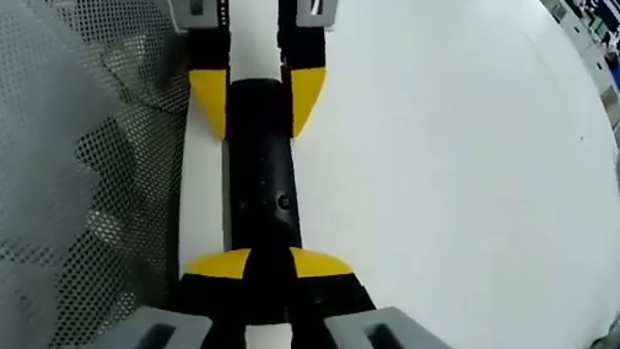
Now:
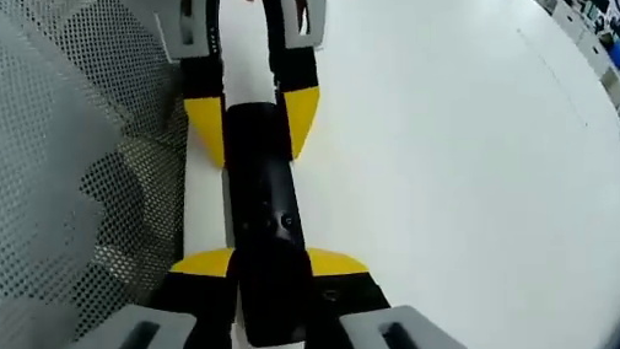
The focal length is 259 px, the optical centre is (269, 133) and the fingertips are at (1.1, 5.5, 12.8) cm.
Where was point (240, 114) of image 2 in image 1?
[244, 89]
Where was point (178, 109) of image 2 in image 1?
[178, 78]
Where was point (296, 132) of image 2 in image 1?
[299, 110]
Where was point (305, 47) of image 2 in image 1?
[315, 27]
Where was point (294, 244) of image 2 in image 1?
[290, 226]
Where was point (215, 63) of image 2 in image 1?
[223, 35]
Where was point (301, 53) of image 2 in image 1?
[311, 32]
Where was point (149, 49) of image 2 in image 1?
[152, 17]
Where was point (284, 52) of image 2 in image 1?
[294, 30]
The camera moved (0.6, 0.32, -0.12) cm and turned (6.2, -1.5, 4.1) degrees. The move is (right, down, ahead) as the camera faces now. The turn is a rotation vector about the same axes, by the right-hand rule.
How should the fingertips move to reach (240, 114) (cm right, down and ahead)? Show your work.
Same point in image 1: (244, 89)
Lens distortion: small
Corrected for the turn = (244, 89) rotated by (-6.2, 1.5, -4.1) degrees = (249, 119)
Disparity in x = 249 - 240 = 9 px, too small to triangulate
Estimated depth ≈ 18.2 cm
Right of the camera = (x - centre x) · depth / focal length = (240 - 269) · 18.2 / 259 = -2.0 cm
Down from the camera = (y - centre y) · depth / focal length = (114 - 133) · 18.2 / 259 = -1.3 cm
From the fingertips = (right, down, depth) - fingertips = (-2.0, -1.3, 18.2) - (1.1, 5.5, 12.8) = (-3.1, -6.8, 5.4) cm
Between the fingers? no
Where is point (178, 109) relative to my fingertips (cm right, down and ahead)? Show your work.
Same point in image 1: (178, 78)
Lens distortion: small
Corrected for the turn = (178, 78) rotated by (-6.2, 1.5, -4.1) degrees = (184, 113)
Disparity in x = 184 - 178 = 6 px, too small to triangulate
Estimated depth ≈ 20.3 cm
Right of the camera ≈ -7.4 cm
Down from the camera ≈ -1.9 cm
From the fingertips = (right, down, depth) - fingertips = (-7.4, -1.9, 20.3) - (1.1, 5.5, 12.8) = (-8.5, -7.4, 7.5) cm
Between the fingers? no
